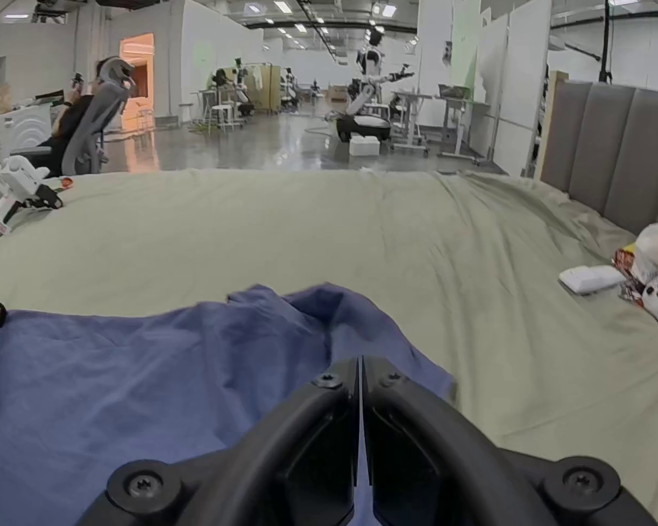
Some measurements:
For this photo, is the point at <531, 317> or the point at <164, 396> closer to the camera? The point at <164, 396>.
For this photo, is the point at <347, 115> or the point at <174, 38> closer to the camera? The point at <347, 115>.
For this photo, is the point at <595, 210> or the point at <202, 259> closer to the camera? The point at <202, 259>.
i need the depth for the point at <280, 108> Roughly 612.6 centimeters from the viewpoint.
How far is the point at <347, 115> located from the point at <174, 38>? I get 462.8 centimeters.
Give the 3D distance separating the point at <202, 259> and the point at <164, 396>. Close to 23.4 centimeters.
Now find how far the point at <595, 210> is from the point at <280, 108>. 668.9 centimeters
